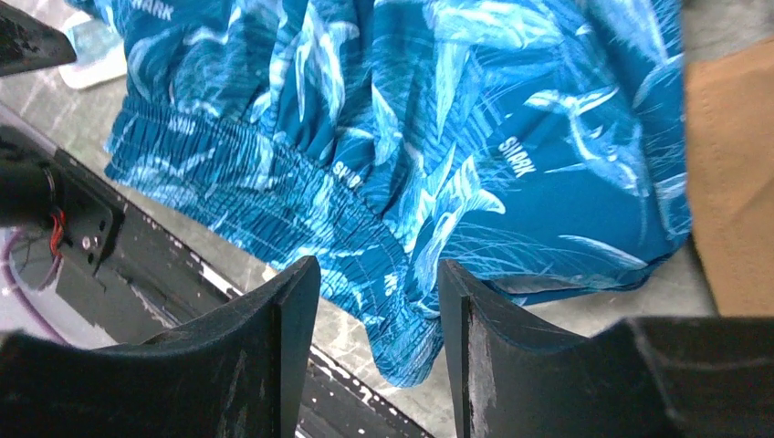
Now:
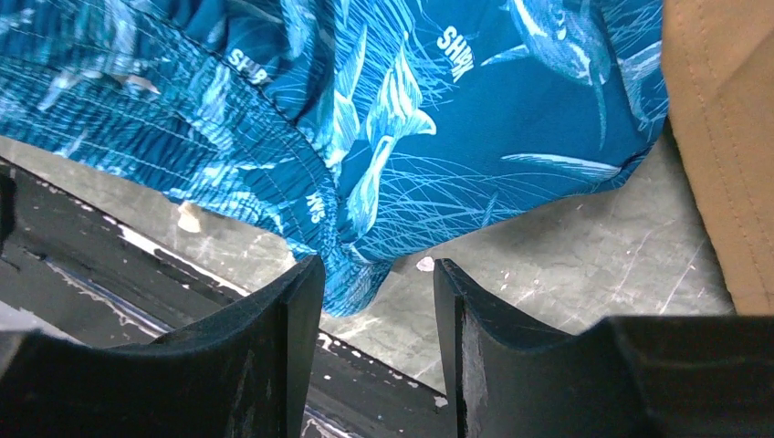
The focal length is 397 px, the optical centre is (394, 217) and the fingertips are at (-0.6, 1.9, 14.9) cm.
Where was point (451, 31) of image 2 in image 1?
[512, 140]
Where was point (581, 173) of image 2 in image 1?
[619, 262]
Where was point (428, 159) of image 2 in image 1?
[496, 230]
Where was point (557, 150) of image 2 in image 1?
[605, 239]
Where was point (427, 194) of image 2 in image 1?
[493, 253]
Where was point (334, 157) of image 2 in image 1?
[412, 243]
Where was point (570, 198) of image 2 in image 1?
[606, 289]
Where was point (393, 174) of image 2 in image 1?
[461, 238]
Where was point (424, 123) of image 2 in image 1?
[492, 203]
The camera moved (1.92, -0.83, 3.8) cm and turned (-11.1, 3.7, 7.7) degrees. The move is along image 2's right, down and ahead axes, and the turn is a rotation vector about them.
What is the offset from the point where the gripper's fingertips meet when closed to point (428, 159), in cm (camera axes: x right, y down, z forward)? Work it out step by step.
Same point in image 1: (496, 230)
Lens distortion: small
Without the rotation = (496, 230) rotated by (11.1, -3.7, -7.7) degrees = (466, 141)
Parallax in x = 466 - 428 = 38 px
Pixels from centre = 466 - 394 = 72 px
Depth = (focal length * move right - pixels from centre * move ahead) / parallax = (397 * 1.92 - 72 * 3.8) / 38 = (762.24 - 273.6) / 38 = 488.64 / 38 = 12.9 cm
Right of the camera = (x - centre x) * depth / focal length = (428 - 394) * 12.9 / 397 = 1.1 cm
Down from the camera = (y - centre y) * depth / focal length = (159 - 217) * 12.9 / 397 = -1.9 cm
From the fingertips = (right, down, depth) - fingertips = (1.1, -1.9, 12.9) - (-0.6, 1.9, 14.9) = (1.7, -3.8, -2.0) cm
Would the fingertips close on that exact spot? no
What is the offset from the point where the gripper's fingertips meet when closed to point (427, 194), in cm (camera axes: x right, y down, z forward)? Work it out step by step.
Same point in image 1: (493, 253)
Lens distortion: small
Without the rotation = (493, 253) rotated by (11.1, -3.7, -7.7) degrees = (465, 164)
Parallax in x = 465 - 427 = 38 px
Pixels from centre = 465 - 394 = 71 px
Depth = (focal length * move right - pixels from centre * move ahead) / parallax = (397 * 1.92 - 71 * 3.8) / 38 = (762.24 - 269.8) / 38 = 492.44 / 38 = 13.0 cm
Right of the camera = (x - centre x) * depth / focal length = (427 - 394) * 13.0 / 397 = 1.1 cm
Down from the camera = (y - centre y) * depth / focal length = (194 - 217) * 13.0 / 397 = -0.8 cm
From the fingertips = (right, down, depth) - fingertips = (1.1, -0.8, 13.0) - (-0.6, 1.9, 14.9) = (1.7, -2.7, -1.9) cm
Would the fingertips close on that exact spot? no
